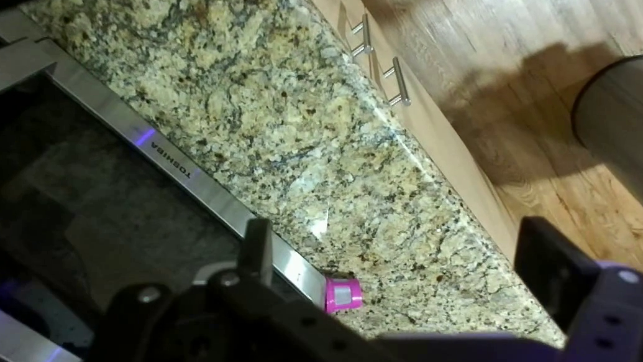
[request] Say which is more distant from the camera: the point at (91, 204) or the point at (68, 20). Use a full sentence.
[reply] Seen from the camera, of the point at (91, 204) and the point at (68, 20) the further one is the point at (68, 20).
[request] Say which is more distant from the camera: the pink cup at pixel (344, 295) or the point at (68, 11). Use a full sentence.
[reply] Seen from the camera, of the pink cup at pixel (344, 295) and the point at (68, 11) the further one is the pink cup at pixel (344, 295).
[request] Say which is more distant from the camera: the point at (248, 163) or the point at (579, 39). Use a full sentence.
[reply] Seen from the camera, of the point at (248, 163) and the point at (579, 39) the further one is the point at (579, 39).
[request] Say which is more distant from the camera: the point at (355, 150) or the point at (636, 101). Use a full sentence.
[reply] Seen from the camera, of the point at (355, 150) and the point at (636, 101) the further one is the point at (636, 101).
[request] Please determine how far apart the point at (91, 204) and the pink cup at pixel (344, 295) are. Use a full sentence.
[reply] The point at (91, 204) and the pink cup at pixel (344, 295) sit about 12.7 inches from each other.
